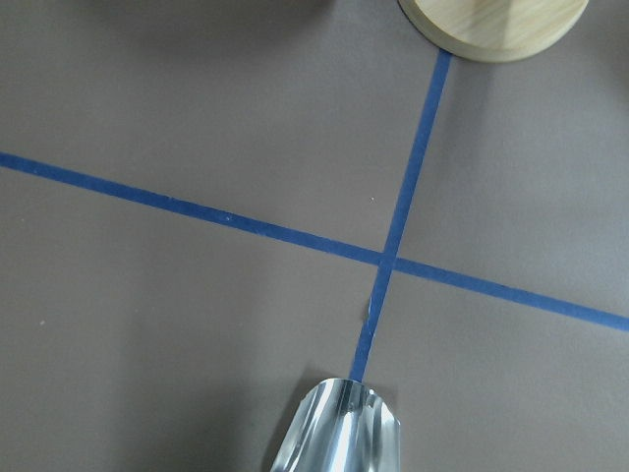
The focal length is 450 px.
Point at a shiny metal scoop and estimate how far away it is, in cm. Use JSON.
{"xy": [344, 430], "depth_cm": 31.1}
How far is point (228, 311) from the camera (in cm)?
32.5
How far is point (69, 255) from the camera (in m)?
0.321
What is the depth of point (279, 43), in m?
0.326
